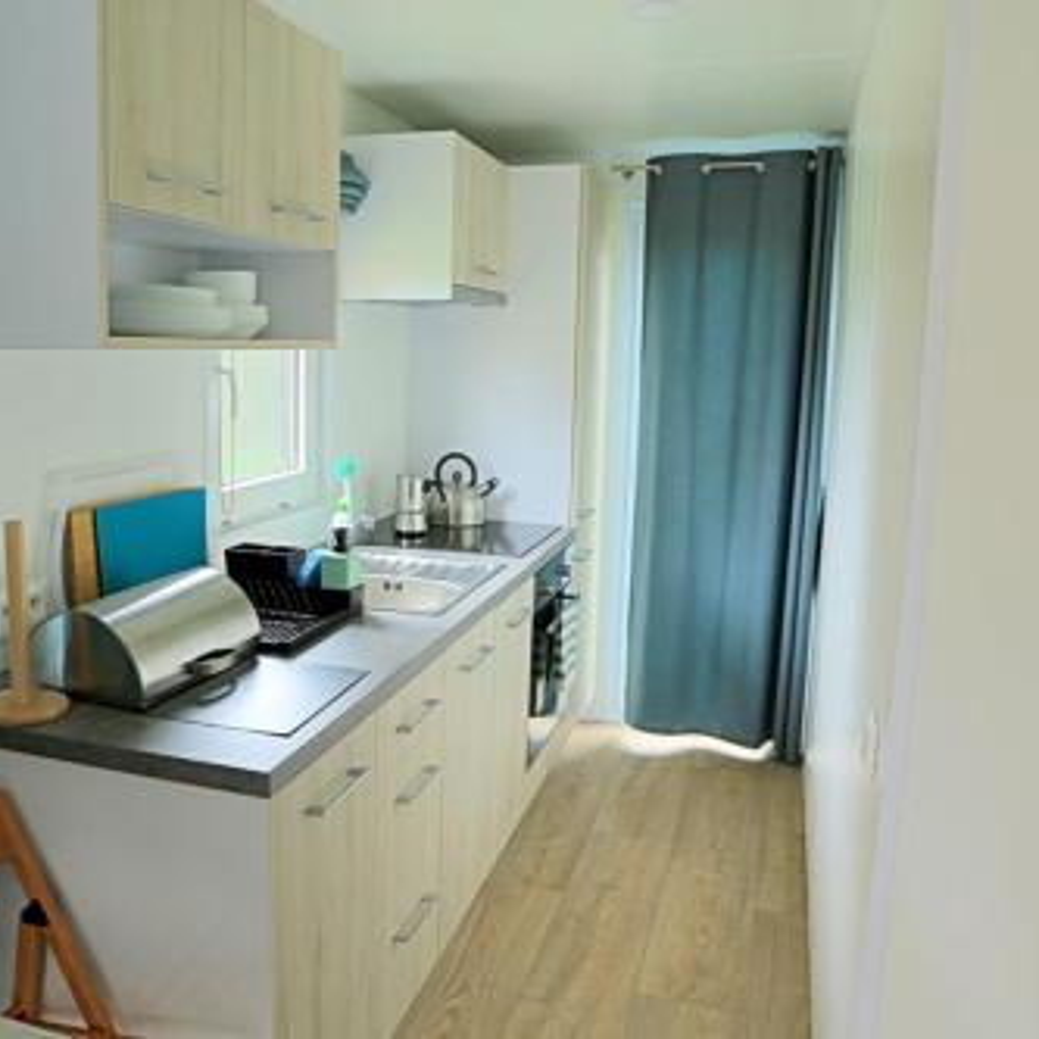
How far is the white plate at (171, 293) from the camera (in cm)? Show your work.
Edges: (111, 290), (219, 297)
Physical size ≈ 19.3 cm
Size in pixels = √((219 - 111)² + (297 - 290)²) = 108 px
Focal length ≈ 1090 px
Depth = focal length × physical size / size in pixels = 1090 × 19.3 / 108 = 194.8 cm
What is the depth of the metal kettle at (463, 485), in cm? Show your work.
Edges: (459, 451), (459, 529)
Physical size ≈ 28.1 cm
Size in pixels = 529 - 451 = 78 px
Depth = focal length × physical size / size in pixels = 1090 × 28.1 / 78 = 392.7 cm
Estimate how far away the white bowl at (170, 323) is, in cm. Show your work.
Edges: (109, 319), (232, 322)
Physical size ≈ 22.0 cm
Size in pixels = √((232 - 109)² + (322 - 319)²) = 123 px
Depth = focal length × physical size / size in pixels = 1090 × 22.0 / 123 = 195.0 cm
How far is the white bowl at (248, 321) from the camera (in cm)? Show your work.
Edges: (230, 321), (269, 321)
Physical size ≈ 8.1 cm
Size in pixels = 269 - 230 = 39 px
Depth = focal length × physical size / size in pixels = 1090 × 8.1 / 39 = 226.4 cm
